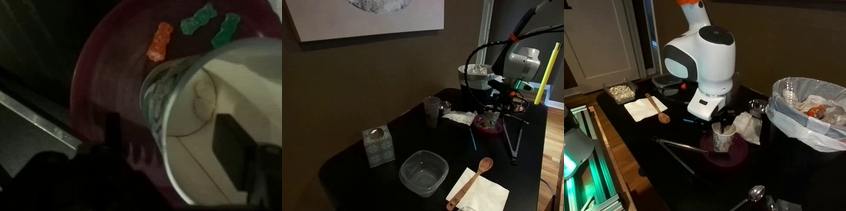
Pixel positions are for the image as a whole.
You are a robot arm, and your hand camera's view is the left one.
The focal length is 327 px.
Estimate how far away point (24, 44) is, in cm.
24.7
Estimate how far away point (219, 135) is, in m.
0.162
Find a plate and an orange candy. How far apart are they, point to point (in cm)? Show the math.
Plate: at (110, 67), depth ≈ 25.5 cm
Orange candy: at (159, 41), depth ≈ 24.9 cm
Difference in the image plane ≈ 4.3 cm
Depth difference = 25.5 - 24.9 = 0.6 cm
Distance = √(difference in the image plane² + depth difference²) = √(4.3² + 0.6²) = 4.3 cm
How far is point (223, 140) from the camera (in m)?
0.155
